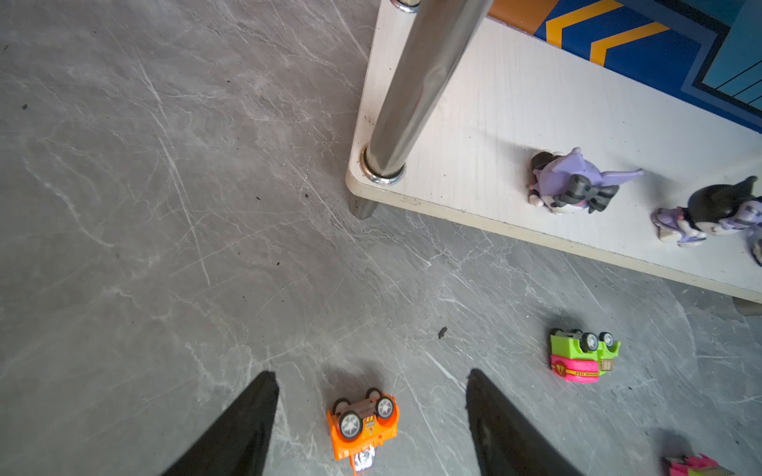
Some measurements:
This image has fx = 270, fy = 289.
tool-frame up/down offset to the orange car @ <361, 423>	down 3 inches
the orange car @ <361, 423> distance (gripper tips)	3 inches
